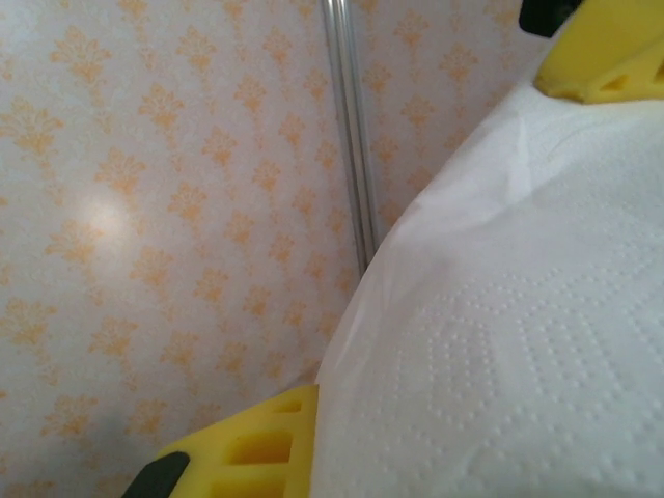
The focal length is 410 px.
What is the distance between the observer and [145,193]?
494mm

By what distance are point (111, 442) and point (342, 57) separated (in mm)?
667

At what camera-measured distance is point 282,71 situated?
63.2cm

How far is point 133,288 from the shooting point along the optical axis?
497 millimetres

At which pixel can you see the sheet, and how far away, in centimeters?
(498, 343), 5.8 centimeters

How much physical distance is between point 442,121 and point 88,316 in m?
0.573

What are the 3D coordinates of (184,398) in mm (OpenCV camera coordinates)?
(-200, 209, 570)

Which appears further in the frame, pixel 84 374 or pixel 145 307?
pixel 145 307

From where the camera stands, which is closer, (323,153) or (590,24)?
(590,24)

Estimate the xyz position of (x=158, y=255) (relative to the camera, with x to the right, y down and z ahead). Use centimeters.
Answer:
(-21.4, 0.7, 51.6)

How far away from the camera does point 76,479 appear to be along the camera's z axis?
0.470m

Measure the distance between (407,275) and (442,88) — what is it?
0.633 meters

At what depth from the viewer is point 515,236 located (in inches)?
3.08

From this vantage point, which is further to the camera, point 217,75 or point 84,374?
point 217,75

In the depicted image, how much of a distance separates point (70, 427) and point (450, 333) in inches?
21.20

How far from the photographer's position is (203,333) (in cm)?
58.3

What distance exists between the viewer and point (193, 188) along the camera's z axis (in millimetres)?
542

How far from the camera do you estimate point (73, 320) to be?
449 millimetres
